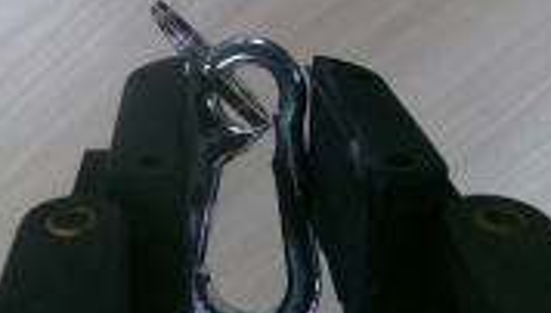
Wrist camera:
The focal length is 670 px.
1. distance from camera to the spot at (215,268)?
~0.307 metres
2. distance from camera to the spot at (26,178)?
~0.284 metres
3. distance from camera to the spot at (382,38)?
~0.287 metres
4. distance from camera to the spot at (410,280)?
~0.083 metres
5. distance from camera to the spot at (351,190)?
~0.085 metres
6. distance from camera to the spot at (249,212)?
~0.301 metres
